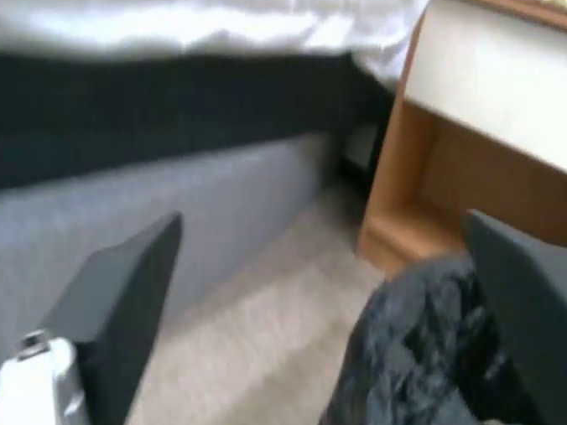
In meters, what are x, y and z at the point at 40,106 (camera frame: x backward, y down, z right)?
(-0.356, -0.069, -0.209)

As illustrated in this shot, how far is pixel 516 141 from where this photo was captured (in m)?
0.682

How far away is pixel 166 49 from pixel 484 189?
0.849 meters

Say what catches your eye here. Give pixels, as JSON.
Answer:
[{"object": "black liner", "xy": [403, 390]}]

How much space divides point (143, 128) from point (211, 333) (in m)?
0.254

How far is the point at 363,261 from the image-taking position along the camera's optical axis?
88.0 centimetres

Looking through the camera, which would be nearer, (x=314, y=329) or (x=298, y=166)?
(x=314, y=329)

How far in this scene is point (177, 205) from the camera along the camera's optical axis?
0.520 meters

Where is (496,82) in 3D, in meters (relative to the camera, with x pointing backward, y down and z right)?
(-0.685, -0.163, 0.356)

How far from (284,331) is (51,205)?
0.369m

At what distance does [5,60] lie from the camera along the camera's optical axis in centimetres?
32.0

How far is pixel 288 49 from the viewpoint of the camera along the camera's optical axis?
0.534m

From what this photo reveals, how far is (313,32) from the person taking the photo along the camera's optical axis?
554 mm

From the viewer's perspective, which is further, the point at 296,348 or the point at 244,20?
the point at 296,348

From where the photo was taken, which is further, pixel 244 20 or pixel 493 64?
pixel 493 64

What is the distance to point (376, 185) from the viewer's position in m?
0.847

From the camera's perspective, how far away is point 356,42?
0.634 metres

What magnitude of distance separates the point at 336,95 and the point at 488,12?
0.271 metres
